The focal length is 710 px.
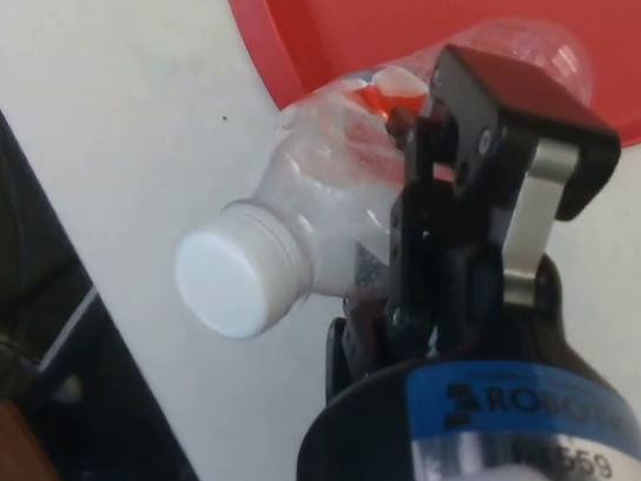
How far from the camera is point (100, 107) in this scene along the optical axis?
493 mm

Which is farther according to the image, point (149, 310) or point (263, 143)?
point (149, 310)

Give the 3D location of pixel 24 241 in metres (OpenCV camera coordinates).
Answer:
(-0.636, 0.002, 1.551)

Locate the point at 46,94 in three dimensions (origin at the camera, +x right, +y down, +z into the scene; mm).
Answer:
(-189, -100, 501)

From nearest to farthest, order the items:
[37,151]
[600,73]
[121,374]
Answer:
1. [600,73]
2. [37,151]
3. [121,374]

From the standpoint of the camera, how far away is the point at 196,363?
56.4cm

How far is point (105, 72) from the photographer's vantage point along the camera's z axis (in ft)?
1.58

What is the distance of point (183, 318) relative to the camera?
54.9cm

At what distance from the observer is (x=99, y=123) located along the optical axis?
49.9cm

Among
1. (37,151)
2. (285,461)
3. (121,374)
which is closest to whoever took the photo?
(37,151)

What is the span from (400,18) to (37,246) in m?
1.31

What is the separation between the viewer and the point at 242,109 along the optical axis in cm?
46.5

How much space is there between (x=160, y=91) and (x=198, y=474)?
0.33 metres

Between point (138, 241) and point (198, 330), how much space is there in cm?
8.2

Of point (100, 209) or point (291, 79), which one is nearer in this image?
point (291, 79)

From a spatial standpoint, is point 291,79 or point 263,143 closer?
point 291,79

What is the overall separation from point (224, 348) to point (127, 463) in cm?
122.5

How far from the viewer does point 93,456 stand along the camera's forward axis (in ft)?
5.43

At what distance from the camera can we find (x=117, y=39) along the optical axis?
1.541ft

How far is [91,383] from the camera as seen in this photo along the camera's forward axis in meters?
1.57

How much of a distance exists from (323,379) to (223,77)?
0.23 m

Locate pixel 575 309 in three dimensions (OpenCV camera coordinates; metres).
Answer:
(0.162, 0.044, 0.457)

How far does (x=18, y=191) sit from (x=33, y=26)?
1.11 meters
